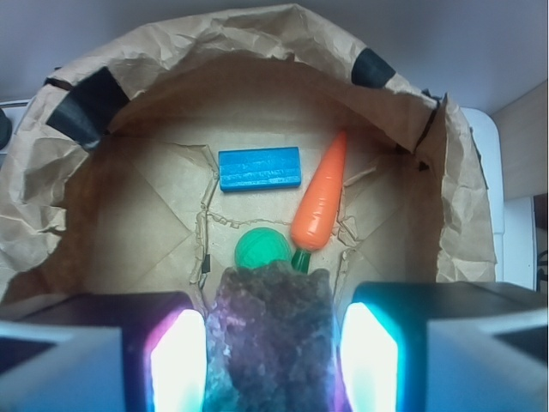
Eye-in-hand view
Which has the lower depth value, the surface at (371, 108) or the paper bag walls at (85, 196)? The surface at (371, 108), I think.
